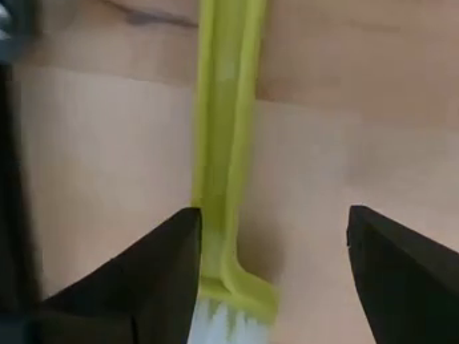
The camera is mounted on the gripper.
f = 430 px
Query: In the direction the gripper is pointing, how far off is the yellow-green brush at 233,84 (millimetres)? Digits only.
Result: 15
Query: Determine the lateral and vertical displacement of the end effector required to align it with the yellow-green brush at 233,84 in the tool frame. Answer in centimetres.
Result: 1.1 left, 3.4 up
